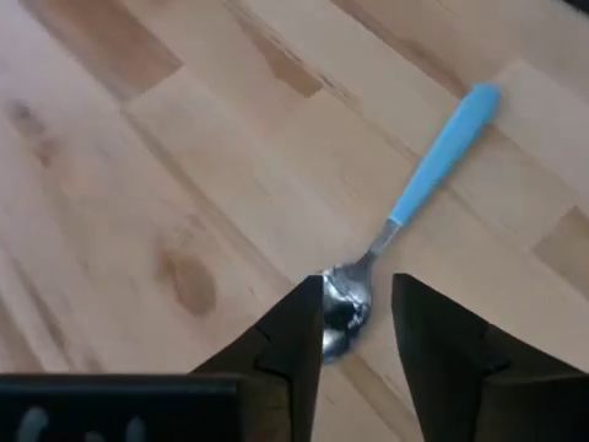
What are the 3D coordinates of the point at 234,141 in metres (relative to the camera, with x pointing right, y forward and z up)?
(-0.028, 0.193, 0.038)

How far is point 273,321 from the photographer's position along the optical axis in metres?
0.076

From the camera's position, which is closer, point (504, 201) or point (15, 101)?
point (504, 201)

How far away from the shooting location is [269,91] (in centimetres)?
20.1

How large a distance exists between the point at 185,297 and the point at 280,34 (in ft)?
0.471

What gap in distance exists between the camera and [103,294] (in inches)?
6.81

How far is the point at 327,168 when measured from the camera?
182 mm

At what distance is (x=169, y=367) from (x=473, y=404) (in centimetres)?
12.8

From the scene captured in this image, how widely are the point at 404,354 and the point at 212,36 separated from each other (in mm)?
194

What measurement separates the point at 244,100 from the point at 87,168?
3.20 inches

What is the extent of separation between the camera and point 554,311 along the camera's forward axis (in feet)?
0.489

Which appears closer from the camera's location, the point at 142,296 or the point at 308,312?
the point at 308,312

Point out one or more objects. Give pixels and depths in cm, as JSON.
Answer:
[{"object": "blue spoon", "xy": [437, 162], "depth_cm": 17.4}]

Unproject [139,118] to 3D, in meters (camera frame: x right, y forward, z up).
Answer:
(-0.076, 0.203, 0.051)

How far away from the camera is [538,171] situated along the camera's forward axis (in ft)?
0.558

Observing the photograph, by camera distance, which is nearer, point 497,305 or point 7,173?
point 497,305

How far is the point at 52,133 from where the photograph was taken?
206mm

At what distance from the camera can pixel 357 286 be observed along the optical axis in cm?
15.8
